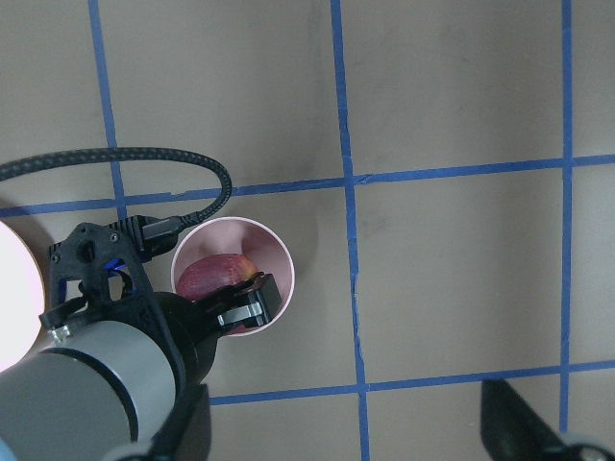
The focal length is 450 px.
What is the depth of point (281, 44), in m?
0.449
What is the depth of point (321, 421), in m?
0.517
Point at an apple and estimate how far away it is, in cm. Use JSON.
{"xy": [212, 273], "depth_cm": 40.5}
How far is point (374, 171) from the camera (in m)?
0.472
